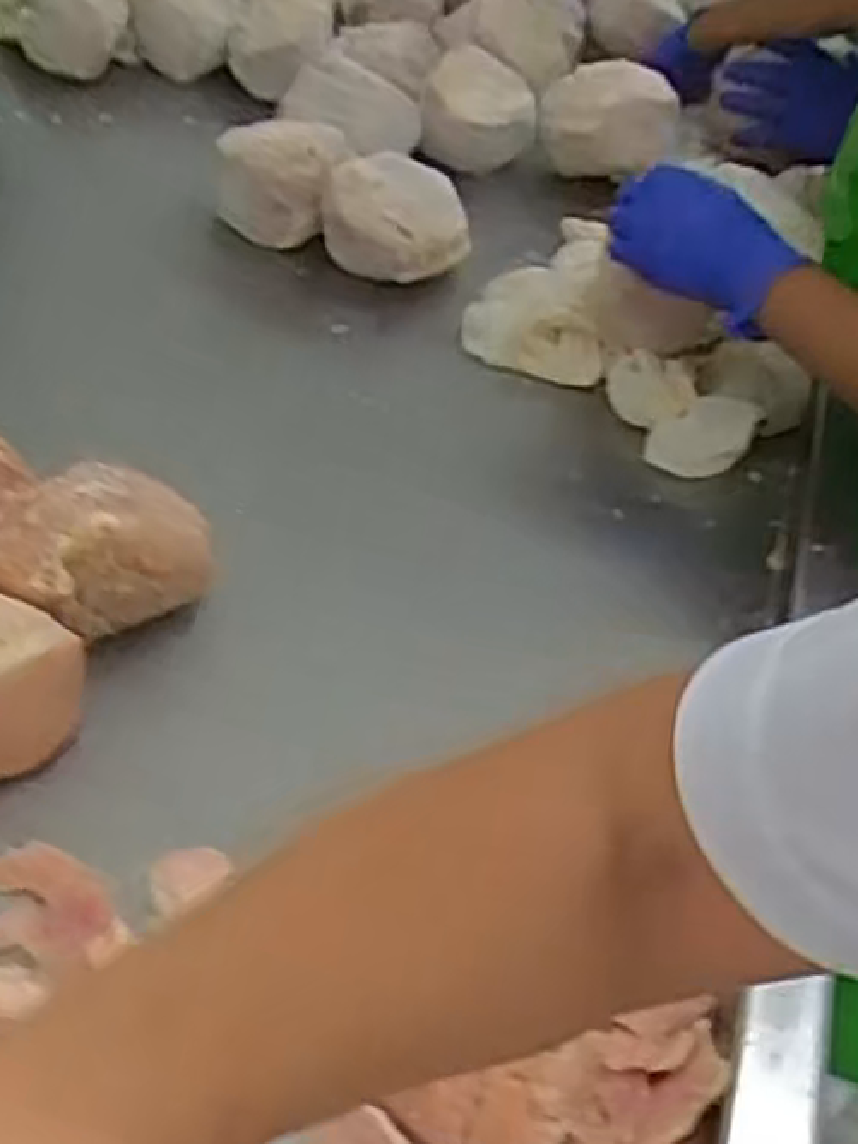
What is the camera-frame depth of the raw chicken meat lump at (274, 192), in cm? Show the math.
Opposite edges: (216, 151), (349, 151)
Real size parallel to the image plane ≈ 12.1 cm
Size in pixels = 349 - 216 = 133 px
Focal length ≈ 1250 px
Depth = focal length × real size / size in pixels = 1250 × 12.1 / 133 = 113.7 cm
